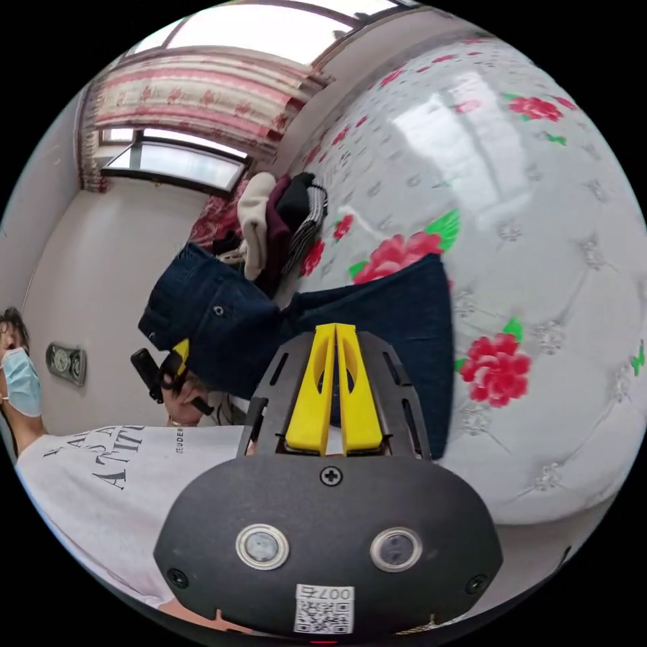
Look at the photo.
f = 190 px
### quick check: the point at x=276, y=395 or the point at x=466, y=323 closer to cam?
the point at x=276, y=395

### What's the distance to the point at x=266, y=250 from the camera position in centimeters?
approx. 59.4 centimeters

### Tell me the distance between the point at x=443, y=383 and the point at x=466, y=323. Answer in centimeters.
approx. 7.7 centimeters

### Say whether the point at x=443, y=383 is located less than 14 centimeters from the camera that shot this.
no

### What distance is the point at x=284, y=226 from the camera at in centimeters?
approx. 52.3 centimeters

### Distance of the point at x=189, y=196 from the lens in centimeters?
approx. 125.8 centimeters

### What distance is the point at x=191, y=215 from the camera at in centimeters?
approx. 132.9 centimeters

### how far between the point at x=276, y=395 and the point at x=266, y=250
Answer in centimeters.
approx. 62.7 centimeters

